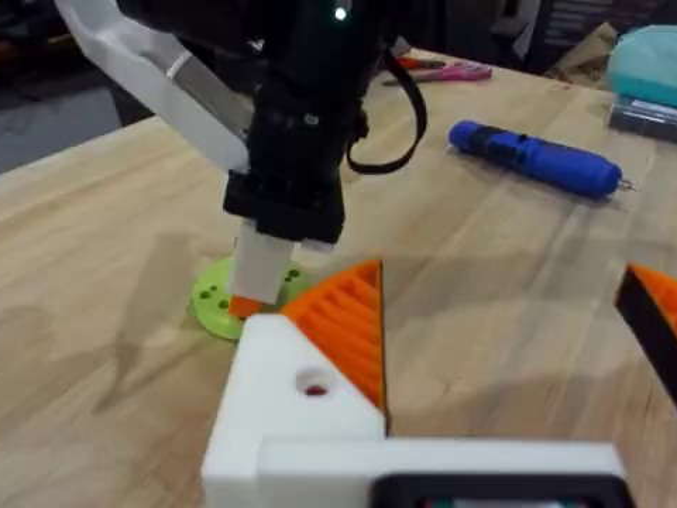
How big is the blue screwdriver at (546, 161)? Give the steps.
Real span ≈ 22.9 cm
Edges: (449, 134), (634, 187)
Span in the image = √((634 - 449)² + (187 - 134)²) = 192 px
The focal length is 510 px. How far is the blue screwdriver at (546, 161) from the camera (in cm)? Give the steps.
Depth = focal length × real span / span in the image = 510 × 22.9 / 192 = 60.8 cm
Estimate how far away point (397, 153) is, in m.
0.647
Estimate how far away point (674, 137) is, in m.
0.710
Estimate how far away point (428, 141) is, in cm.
67.9
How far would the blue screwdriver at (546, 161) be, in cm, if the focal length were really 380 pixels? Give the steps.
Depth = focal length × real span / span in the image = 380 × 22.9 / 192 = 45.3 cm
